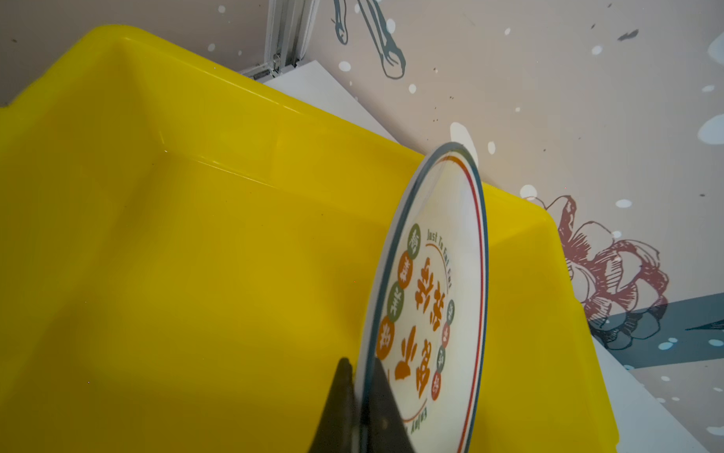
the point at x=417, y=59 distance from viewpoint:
30.2 cm
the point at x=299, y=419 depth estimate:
19.1 cm
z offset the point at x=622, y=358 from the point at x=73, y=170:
23.2 cm
